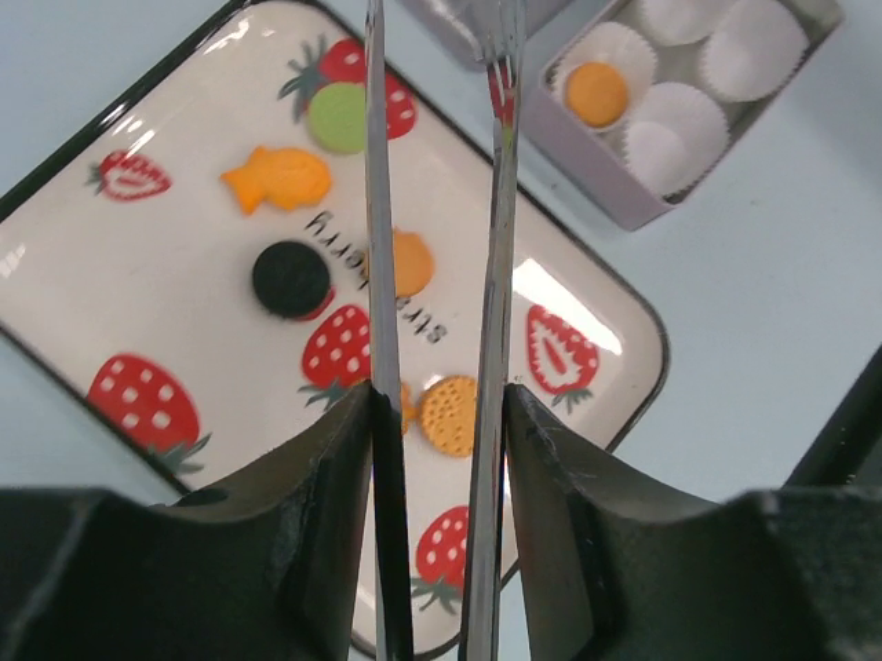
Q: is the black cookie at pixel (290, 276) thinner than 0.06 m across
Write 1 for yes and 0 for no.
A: 1
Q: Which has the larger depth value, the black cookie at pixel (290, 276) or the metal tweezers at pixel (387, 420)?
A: The black cookie
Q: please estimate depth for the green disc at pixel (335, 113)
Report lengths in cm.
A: Roughly 33.0 cm
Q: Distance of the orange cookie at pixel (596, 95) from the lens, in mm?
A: Roughly 337 mm
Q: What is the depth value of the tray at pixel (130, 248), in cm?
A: Roughly 31.2 cm
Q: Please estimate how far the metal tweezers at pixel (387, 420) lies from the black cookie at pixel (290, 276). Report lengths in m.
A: Roughly 0.202 m
